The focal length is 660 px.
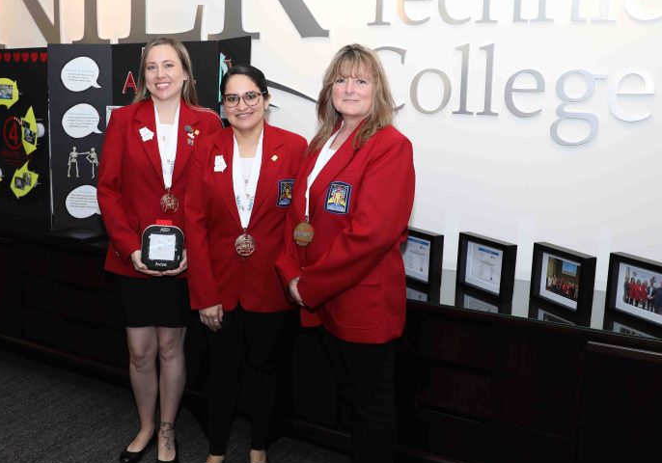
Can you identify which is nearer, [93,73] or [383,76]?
[383,76]

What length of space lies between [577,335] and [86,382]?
7.63 ft

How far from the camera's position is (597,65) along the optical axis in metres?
2.50

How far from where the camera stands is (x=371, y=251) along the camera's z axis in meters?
1.97

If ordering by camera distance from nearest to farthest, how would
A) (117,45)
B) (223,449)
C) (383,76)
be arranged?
(383,76)
(223,449)
(117,45)

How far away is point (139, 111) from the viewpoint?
2.38 meters

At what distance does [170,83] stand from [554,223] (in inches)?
61.6

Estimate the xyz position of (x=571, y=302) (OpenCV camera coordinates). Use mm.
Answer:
(797, 234, 2302)

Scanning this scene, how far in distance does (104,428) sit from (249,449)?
25.6 inches

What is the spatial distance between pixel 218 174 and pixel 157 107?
1.43 ft

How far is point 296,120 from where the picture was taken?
121 inches

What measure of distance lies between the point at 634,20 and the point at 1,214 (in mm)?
3192

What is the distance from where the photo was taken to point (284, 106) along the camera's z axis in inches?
122

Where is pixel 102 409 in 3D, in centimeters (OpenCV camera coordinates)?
(-106, 83, 301)

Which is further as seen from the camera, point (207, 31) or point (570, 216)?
point (207, 31)

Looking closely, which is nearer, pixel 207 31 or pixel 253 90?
pixel 253 90

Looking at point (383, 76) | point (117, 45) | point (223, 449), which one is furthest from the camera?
point (117, 45)

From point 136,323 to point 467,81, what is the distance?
5.32ft

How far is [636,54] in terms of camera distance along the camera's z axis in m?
2.44

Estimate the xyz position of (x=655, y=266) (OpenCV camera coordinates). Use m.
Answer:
(1.01, 0.11, 2.19)

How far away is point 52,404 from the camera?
3.03m

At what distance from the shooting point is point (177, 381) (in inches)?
101

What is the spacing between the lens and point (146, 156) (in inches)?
92.4
